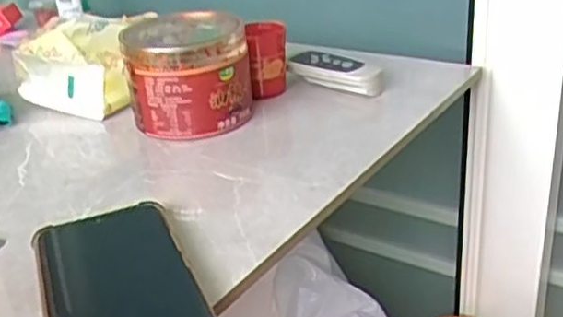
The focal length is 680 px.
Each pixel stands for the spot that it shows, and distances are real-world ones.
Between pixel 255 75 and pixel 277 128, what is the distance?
5.8 cm

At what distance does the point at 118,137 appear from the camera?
1.896ft

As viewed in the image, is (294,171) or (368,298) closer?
(294,171)

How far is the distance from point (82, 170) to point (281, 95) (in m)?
0.20

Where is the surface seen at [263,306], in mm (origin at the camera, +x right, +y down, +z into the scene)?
(-19, 149, 677)

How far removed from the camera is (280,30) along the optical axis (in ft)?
1.95

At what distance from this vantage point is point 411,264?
0.81 m

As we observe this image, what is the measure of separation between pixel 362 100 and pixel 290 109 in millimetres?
63

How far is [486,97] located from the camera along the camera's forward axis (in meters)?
0.65

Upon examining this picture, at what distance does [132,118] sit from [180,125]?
0.210 feet

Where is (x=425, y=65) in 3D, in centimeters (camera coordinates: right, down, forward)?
(14.4, -9.3, 68.4)

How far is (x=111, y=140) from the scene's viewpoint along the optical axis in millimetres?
585

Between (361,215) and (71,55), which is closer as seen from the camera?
(71,55)

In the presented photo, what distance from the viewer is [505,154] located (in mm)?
757

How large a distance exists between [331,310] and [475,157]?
0.23 m

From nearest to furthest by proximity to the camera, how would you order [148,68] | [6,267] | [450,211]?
[6,267] < [148,68] < [450,211]

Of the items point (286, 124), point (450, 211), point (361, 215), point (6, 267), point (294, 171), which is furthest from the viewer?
point (361, 215)

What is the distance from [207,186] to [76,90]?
19.7cm

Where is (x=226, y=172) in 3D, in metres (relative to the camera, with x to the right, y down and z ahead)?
(-0.039, 0.010, 0.478)

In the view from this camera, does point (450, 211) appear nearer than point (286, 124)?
No

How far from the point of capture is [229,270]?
369mm

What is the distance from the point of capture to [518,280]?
0.79m

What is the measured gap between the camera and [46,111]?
0.61 metres
